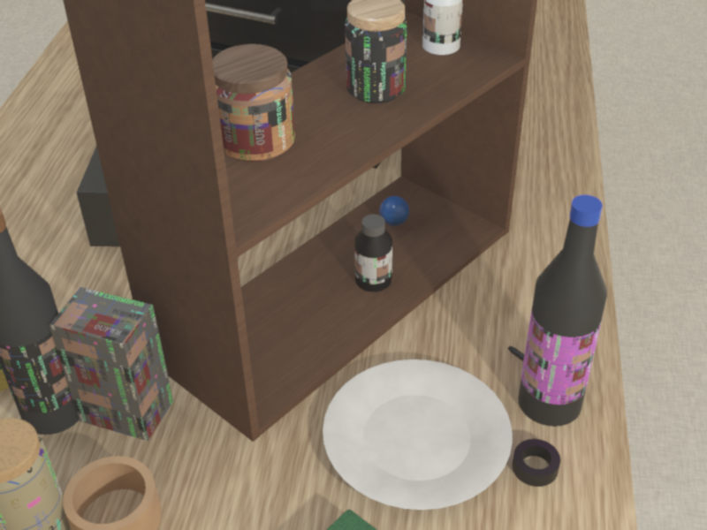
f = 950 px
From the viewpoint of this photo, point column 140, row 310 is 103.6 cm away.
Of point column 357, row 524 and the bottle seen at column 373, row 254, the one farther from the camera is the bottle seen at column 373, row 254.
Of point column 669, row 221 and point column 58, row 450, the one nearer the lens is point column 58, row 450.
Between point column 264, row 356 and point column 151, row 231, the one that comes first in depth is point column 151, row 231.
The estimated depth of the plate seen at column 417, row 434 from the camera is 110.5 cm.
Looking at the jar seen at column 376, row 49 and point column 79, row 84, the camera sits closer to the jar seen at column 376, row 49.
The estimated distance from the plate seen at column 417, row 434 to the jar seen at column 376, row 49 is 44.2 cm.
